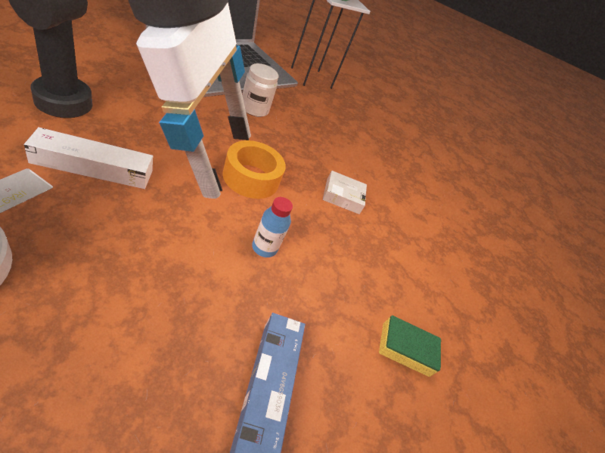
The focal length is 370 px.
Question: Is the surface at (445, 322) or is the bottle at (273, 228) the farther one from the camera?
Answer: The surface at (445, 322)

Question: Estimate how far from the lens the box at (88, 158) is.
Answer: 56.7 centimetres

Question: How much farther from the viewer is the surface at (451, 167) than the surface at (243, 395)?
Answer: 57.2 centimetres

